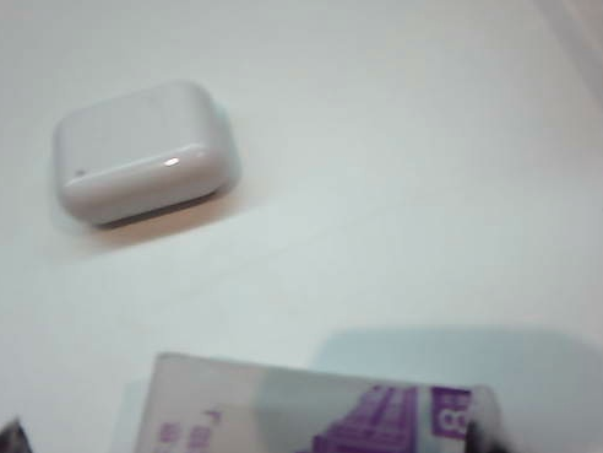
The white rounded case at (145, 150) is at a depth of 6.9 in.
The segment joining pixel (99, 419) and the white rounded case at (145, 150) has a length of 3.2 in.
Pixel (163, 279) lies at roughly 6.9 in from the camera.
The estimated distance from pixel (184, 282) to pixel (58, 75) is 4.4 in.
